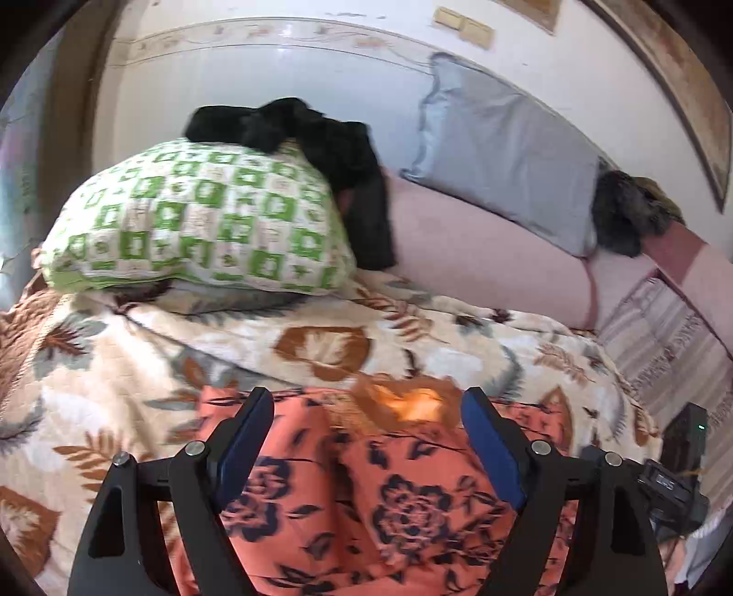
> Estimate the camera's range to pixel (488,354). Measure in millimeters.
437 mm, roughly.
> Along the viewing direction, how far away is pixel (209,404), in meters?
Estimated at 0.212 m.
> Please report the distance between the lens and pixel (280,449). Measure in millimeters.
The depth is 189 mm.
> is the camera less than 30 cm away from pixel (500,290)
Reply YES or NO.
NO
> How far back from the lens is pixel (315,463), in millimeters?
Approximately 187 mm.
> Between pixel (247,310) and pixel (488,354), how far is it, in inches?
It's about 15.0 in.
